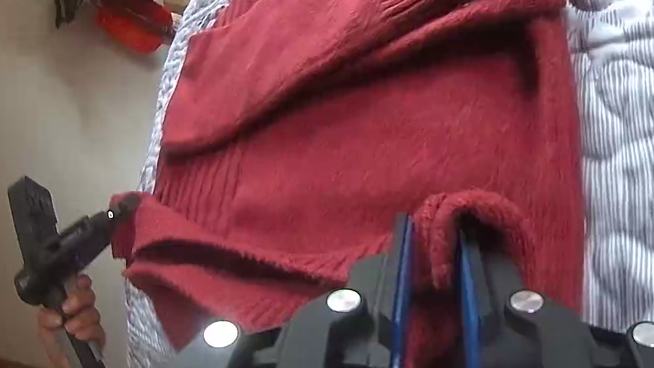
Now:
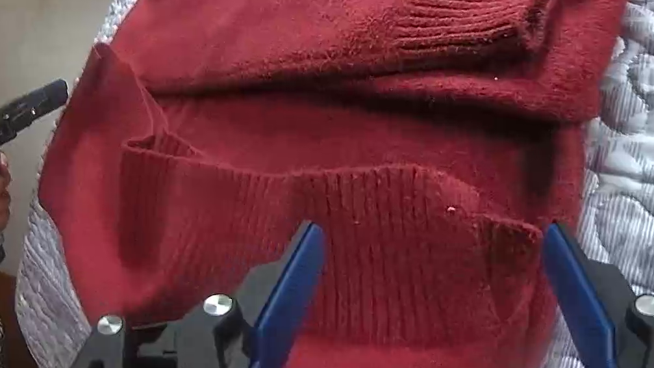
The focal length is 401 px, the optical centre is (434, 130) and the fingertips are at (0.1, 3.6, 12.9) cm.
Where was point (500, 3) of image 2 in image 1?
out of view
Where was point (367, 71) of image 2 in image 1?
[368, 47]
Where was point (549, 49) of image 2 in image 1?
out of view
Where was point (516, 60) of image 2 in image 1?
out of view
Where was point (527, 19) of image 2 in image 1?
out of view
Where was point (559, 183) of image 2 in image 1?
[545, 68]
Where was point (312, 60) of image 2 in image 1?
[323, 57]
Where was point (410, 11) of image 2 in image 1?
out of view
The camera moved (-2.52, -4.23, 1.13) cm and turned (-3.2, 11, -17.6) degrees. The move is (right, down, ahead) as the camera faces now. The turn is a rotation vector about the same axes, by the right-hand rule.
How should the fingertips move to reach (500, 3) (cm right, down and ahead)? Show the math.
Same point in image 1: out of view, so can't triangulate
Estimated depth ≈ 16.6 cm
Right of the camera ≈ 2.9 cm
Down from the camera ≈ -5.5 cm
Offset = (right, down, depth) - fingertips = (2.9, -5.5, 16.6) - (0.1, 3.6, 12.9) = (2.8, -9.1, 3.7) cm
Between the fingers? no
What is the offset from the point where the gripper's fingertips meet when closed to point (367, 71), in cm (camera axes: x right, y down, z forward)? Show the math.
Same point in image 1: (368, 47)
Lens distortion: small
Without the rotation = (368, 47) rotated by (3.2, -11, 17.6) degrees = (319, -10)
Shift in y = -10 - 71 = -81 px
Pixels from centre = -10 - 130 = -140 px
Depth = (focal length · move down - pixels from centre · move ahead) / shift = (401 · (-4.23) - (-140) · 1.13) / (-81) = (-1696.23 - (-158.2)) / (-81) = -1538.03 / (-81) = 19.0 cm
Right of the camera = (x - centre x) · depth / focal length = (367 - 434) · 19.0 / 401 = -3.2 cm
Down from the camera = (y - centre y) · depth / focal length = (71 - 130) · 19.0 / 401 = -2.8 cm
Offset = (right, down, depth) - fingertips = (-3.2, -2.8, 19.0) - (0.1, 3.6, 12.9) = (-3.3, -6.4, 6.1) cm
Between the fingers? no
